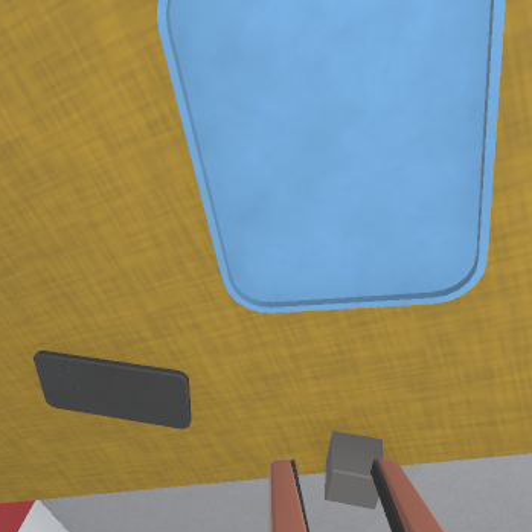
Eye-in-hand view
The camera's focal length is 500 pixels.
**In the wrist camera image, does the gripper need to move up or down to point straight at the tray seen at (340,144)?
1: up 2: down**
1

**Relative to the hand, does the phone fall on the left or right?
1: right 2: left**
2

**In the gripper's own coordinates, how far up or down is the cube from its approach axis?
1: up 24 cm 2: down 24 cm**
2

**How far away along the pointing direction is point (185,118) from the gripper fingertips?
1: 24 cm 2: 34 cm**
1

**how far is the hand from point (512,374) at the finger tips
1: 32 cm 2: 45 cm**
1

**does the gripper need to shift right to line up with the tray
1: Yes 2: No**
1

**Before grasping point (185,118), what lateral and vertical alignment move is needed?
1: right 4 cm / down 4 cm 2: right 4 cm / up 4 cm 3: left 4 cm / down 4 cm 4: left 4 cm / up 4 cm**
4

